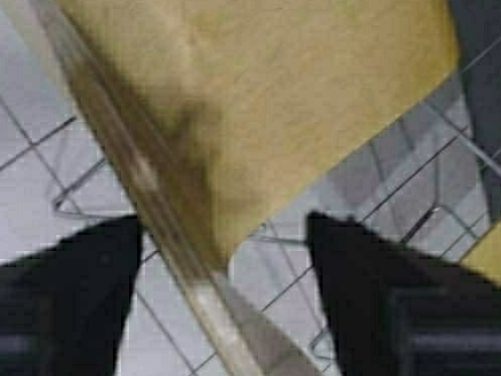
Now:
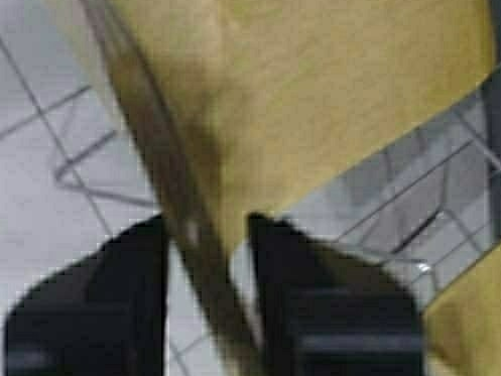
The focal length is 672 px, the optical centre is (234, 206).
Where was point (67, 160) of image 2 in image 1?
[62, 190]
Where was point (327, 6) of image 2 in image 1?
[290, 17]
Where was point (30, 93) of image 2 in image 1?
[22, 129]
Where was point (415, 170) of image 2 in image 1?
[406, 169]
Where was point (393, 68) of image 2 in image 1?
[361, 69]
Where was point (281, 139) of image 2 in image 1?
[261, 147]
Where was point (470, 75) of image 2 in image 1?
[437, 69]
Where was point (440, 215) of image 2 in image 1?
[436, 210]
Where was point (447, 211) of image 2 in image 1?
[442, 205]
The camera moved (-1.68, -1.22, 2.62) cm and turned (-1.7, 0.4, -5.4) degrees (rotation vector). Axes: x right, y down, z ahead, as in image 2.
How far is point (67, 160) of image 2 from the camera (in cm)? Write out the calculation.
Same point in image 1: (62, 190)
Lens distortion: small
Corrected for the turn = (62, 190) rotated by (1.7, -0.4, 5.4) degrees = (60, 154)
Shift in x = 60 - 67 = -7 px, too small to triangulate
Depth ≈ 97.9 cm
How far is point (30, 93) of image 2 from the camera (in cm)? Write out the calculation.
Same point in image 1: (22, 129)
Lens distortion: small
Corrected for the turn = (22, 129) rotated by (1.7, -0.4, 5.4) degrees = (25, 89)
Shift in x = 25 - 30 = -5 px, too small to triangulate
Depth ≈ 91.4 cm
